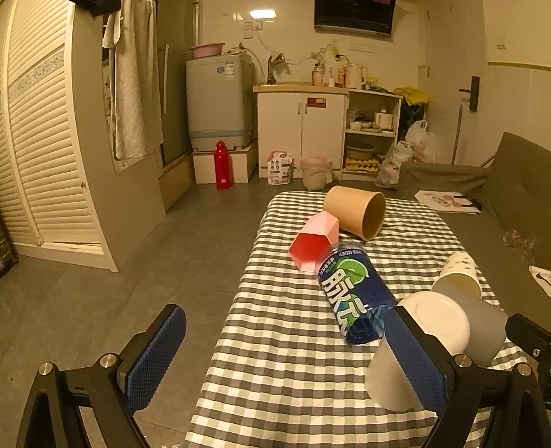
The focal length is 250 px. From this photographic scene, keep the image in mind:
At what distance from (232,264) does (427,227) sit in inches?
35.71

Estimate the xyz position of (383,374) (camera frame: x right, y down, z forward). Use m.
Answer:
(0.087, 0.121, 0.165)

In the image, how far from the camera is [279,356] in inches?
9.26

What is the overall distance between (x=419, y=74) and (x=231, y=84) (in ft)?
5.90

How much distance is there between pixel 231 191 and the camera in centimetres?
197.4

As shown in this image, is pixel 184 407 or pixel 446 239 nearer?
pixel 446 239

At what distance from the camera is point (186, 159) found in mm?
1966

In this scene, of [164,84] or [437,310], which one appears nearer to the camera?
[437,310]

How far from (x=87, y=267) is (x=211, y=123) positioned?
139.5 cm

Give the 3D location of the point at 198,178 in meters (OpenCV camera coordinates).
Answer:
(-0.673, -0.398, 2.112)

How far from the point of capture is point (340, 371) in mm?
216

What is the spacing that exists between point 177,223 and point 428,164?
4.975 feet

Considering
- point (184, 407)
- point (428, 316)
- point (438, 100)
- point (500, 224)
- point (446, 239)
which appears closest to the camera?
point (428, 316)

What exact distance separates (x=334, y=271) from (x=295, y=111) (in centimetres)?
188.2

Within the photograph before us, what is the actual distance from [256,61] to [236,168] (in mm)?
1087

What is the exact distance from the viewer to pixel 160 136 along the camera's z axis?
1.42 m

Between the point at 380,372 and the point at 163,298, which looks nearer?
the point at 380,372

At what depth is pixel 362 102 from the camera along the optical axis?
2.00m

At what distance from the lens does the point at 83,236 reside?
1.05 meters

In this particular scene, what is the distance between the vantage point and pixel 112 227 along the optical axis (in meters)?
1.07

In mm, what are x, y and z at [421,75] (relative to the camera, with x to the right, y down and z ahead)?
(1397, -1477, 1852)

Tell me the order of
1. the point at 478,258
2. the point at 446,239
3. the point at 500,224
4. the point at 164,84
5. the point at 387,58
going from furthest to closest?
1. the point at 387,58
2. the point at 164,84
3. the point at 500,224
4. the point at 478,258
5. the point at 446,239

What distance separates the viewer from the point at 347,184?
2056 mm
